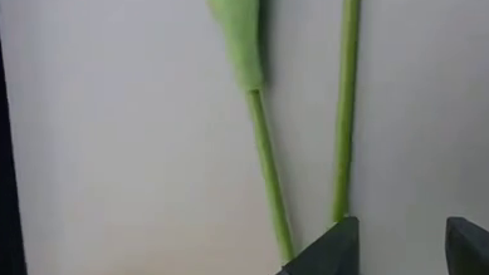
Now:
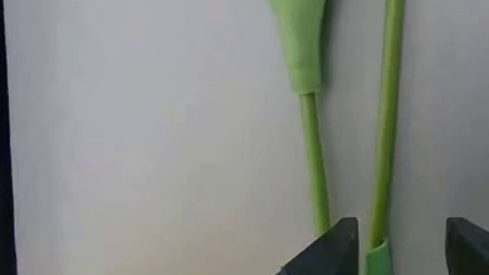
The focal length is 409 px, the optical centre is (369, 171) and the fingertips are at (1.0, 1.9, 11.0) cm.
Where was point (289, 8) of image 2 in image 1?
[229, 15]
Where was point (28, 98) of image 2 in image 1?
[26, 106]
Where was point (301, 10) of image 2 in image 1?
[239, 16]
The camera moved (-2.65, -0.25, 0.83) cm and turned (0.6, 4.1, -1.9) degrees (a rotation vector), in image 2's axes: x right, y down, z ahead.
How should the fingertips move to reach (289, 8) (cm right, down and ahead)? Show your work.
In image 1: (229, 15)
Lens distortion: small
With the camera's turn undone = (229, 15) rotated by (-0.6, -4.1, 1.9) degrees = (201, 11)
Shift in x = 201 - 289 = -88 px
Pixels from centre = 201 - 369 = -168 px
Depth = (focal length * move right - pixels from centre * move ahead) / shift = (409 * (-2.65) - (-168) * 0.83) / (-88) = (-1083.85 - (-139.44)) / (-88) = -944.41 / (-88) = 10.7 cm
Right of the camera = (x - centre x) * depth / focal length = (289 - 369) * 10.7 / 409 = -2.1 cm
Down from the camera = (y - centre y) * depth / focal length = (8 - 171) * 10.7 / 409 = -4.3 cm
Offset = (right, down, depth) - fingertips = (-2.1, -4.3, 10.7) - (1.0, 1.9, 11.0) = (-3.1, -6.2, -0.3) cm
Is that point where the fingertips would close? no
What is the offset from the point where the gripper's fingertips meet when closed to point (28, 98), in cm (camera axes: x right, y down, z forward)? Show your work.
In image 1: (26, 106)
Lens distortion: small
With the camera's turn undone = (26, 106) rotated by (-0.6, -4.1, 1.9) degrees = (-24, 94)
Shift in x = -24 - 28 = -52 px
Pixels from centre = -24 - 369 = -393 px
Depth = (focal length * move right - pixels from centre * move ahead) / shift = (409 * (-2.65) - (-393) * 0.83) / (-52) = (-1083.85 - (-326.19)) / (-52) = -757.66 / (-52) = 14.6 cm
Right of the camera ~ -12.4 cm
Down from the camera ~ -2.6 cm
Offset = (right, down, depth) - fingertips = (-12.4, -2.6, 14.6) - (1.0, 1.9, 11.0) = (-13.4, -4.5, 3.6) cm
Is that point where the fingertips would close? no
